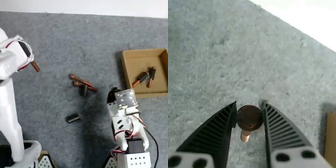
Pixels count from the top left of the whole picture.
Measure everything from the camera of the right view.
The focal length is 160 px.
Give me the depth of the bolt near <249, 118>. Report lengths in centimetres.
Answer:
About 12.5 cm.
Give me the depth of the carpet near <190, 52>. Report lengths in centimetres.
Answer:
About 33.9 cm.
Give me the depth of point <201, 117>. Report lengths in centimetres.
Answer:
About 31.0 cm.
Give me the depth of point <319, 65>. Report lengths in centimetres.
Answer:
About 43.8 cm.
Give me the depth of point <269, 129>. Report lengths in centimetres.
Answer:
About 10.0 cm.
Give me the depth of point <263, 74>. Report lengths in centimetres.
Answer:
About 37.9 cm.
